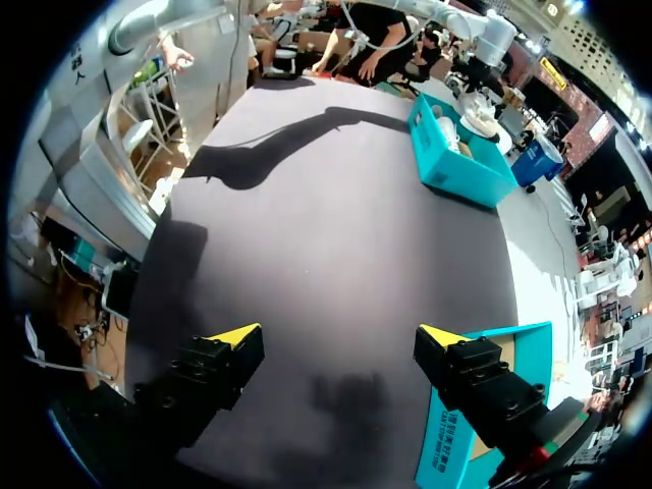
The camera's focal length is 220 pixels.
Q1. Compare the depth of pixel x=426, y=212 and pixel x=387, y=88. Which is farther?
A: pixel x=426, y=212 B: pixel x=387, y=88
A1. B

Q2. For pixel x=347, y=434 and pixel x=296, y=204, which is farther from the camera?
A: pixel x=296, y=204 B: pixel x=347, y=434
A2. A

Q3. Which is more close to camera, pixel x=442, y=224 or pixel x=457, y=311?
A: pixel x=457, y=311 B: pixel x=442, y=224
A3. A

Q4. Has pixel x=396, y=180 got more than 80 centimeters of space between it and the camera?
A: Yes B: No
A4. B

